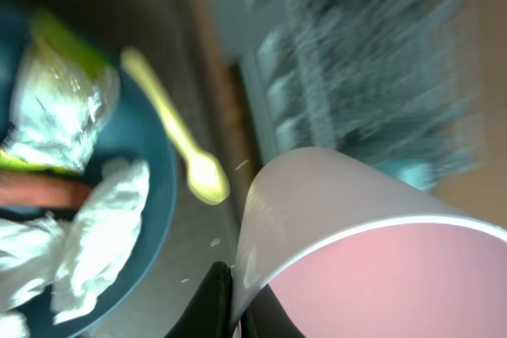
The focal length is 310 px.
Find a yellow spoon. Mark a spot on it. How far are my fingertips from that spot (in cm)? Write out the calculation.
Where the fingertips would meet: at (227, 277), depth ≈ 9.5 cm
Yellow spoon: at (207, 181), depth ≈ 30.5 cm
Ahead = object depth - fingertip depth = 30.5 - 9.5 = 21.0 cm
Right of the fingertips ≈ -2.1 cm
Down from the fingertips ≈ -2.2 cm
Total distance = sqrt(ahead^2 + right^2 + down^2) = sqrt(21.0^2 + (-2.1)^2 + (-2.2)^2) = 21.2 cm
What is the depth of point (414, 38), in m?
0.581
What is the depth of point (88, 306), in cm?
18.8
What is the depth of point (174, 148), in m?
0.285
